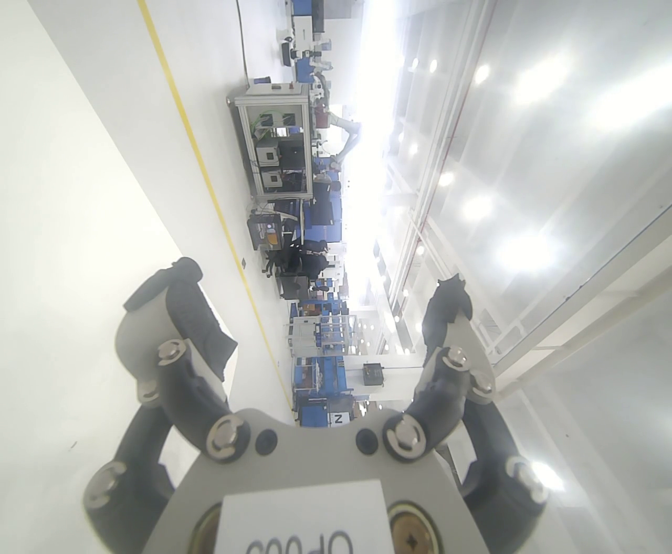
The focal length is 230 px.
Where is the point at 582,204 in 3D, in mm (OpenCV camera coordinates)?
(3234, -879, 2917)

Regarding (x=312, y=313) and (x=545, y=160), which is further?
(x=312, y=313)

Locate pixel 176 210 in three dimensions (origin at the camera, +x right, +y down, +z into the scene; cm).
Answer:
(-103.4, -45.5, 164.4)

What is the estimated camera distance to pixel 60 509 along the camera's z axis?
0.293 m

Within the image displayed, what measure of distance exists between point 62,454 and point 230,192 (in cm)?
264.2

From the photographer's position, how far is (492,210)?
427.5cm

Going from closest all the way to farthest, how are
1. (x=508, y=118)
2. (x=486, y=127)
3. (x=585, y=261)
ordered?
(x=585, y=261) → (x=508, y=118) → (x=486, y=127)

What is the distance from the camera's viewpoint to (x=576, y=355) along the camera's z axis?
361.2 centimetres

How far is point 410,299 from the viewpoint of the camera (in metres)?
7.088

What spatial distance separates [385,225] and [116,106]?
6.138 meters

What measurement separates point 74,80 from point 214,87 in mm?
2551

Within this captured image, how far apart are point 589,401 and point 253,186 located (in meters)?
5.756

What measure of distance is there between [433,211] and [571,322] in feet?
11.656

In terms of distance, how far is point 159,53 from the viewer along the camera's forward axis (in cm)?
150.3

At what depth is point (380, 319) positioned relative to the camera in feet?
23.590

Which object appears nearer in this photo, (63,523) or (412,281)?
(63,523)

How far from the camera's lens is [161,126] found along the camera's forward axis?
152.0 centimetres

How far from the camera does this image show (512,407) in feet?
15.010

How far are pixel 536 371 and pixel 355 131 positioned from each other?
503.3cm

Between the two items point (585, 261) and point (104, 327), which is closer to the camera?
point (104, 327)

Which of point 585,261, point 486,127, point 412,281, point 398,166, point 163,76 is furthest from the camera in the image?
point 412,281

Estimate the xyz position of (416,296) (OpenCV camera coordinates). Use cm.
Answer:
(273.2, 61.3, 686.7)

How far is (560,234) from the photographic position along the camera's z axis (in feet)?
10.553
